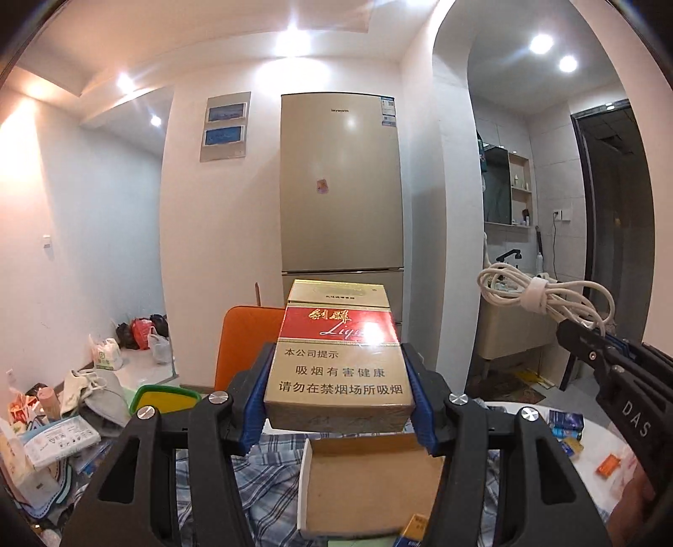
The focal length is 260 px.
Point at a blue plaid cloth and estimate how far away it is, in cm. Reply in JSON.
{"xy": [268, 467], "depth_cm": 33.7}
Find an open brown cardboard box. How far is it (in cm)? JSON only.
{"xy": [369, 488], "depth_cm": 29.7}
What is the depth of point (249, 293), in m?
1.553
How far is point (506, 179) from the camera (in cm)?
151.0
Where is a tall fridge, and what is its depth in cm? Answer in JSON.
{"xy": [341, 190], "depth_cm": 101.4}
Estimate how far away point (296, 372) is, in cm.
9.3
